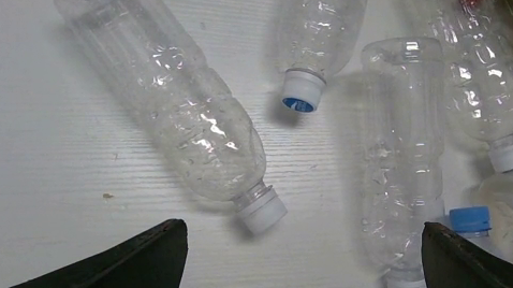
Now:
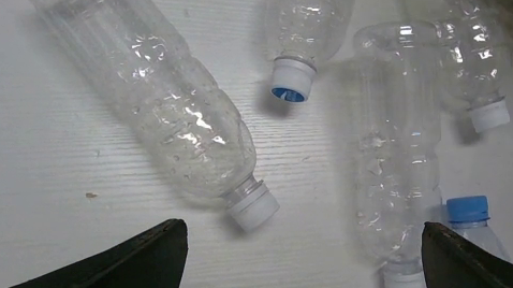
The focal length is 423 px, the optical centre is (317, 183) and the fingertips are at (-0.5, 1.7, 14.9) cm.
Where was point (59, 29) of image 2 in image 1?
[85, 39]
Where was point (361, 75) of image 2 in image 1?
[368, 88]
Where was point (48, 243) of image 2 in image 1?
[65, 240]
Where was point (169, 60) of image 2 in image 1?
[186, 69]
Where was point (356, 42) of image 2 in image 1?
[364, 56]
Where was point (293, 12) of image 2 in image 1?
[304, 27]
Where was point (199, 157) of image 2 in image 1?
[211, 162]
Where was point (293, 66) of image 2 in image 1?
[304, 77]
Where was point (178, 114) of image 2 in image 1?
[193, 121]
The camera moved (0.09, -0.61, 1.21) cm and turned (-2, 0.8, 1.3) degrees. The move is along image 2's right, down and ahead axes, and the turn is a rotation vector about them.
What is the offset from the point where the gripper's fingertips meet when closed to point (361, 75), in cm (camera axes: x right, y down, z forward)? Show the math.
In image 1: (368, 88)
Lens distortion: small
Without the rotation = (368, 88) rotated by (2, -0.8, -1.3) degrees = (360, 71)
Parallax in y = 71 - 75 = -4 px, too small to triangulate
Estimated depth: about 35.4 cm
Right of the camera = (x - centre x) * depth / focal length = (361 - 317) * 35.4 / 423 = 3.7 cm
Down from the camera = (y - centre y) * depth / focal length = (75 - 183) * 35.4 / 423 = -9.0 cm
Offset = (right, down, depth) - fingertips = (3.7, -9.0, 35.4) - (-0.5, 1.7, 14.9) = (4.2, -10.7, 20.5) cm
Is that point where the fingertips would close? no
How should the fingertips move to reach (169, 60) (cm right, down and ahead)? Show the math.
In image 1: (186, 69)
Lens distortion: small
Without the rotation = (186, 69) rotated by (2, -0.8, -1.3) degrees = (175, 56)
Parallax in x = 175 - 169 = 6 px, too small to triangulate
Estimated depth: about 25.8 cm
Right of the camera = (x - centre x) * depth / focal length = (169 - 317) * 25.8 / 423 = -9.0 cm
Down from the camera = (y - centre y) * depth / focal length = (60 - 183) * 25.8 / 423 = -7.5 cm
Offset = (right, down, depth) - fingertips = (-9.0, -7.5, 25.8) - (-0.5, 1.7, 14.9) = (-8.5, -9.2, 10.9) cm
Is that point where the fingertips would close? no
